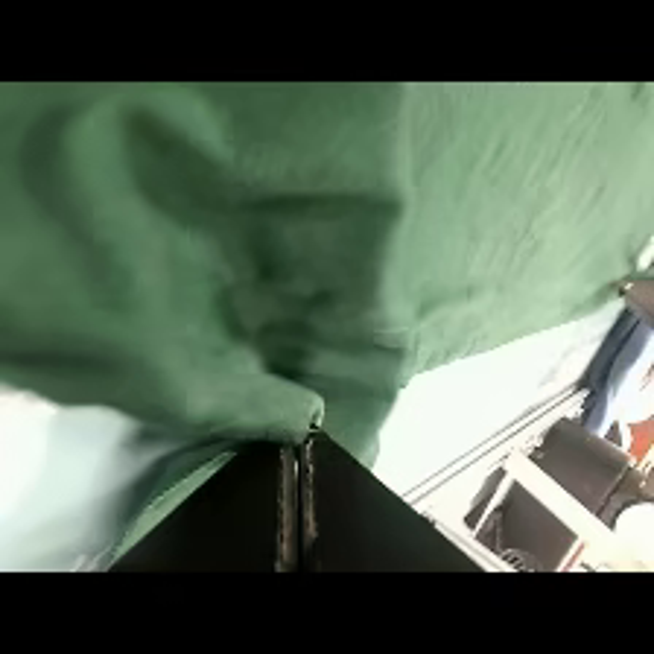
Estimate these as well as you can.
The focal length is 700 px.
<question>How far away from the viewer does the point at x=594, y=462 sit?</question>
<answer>Estimated at 0.573 m.</answer>
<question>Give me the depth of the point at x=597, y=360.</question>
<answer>The depth is 0.672 m.</answer>
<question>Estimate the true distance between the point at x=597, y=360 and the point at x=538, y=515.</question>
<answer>Best guess: 0.177 m.</answer>
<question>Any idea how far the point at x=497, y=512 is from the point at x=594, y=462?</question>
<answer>My estimate is 0.095 m.</answer>
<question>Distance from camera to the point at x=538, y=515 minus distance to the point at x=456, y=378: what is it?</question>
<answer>0.204 m behind.</answer>
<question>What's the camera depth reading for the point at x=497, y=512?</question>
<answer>Around 0.617 m.</answer>
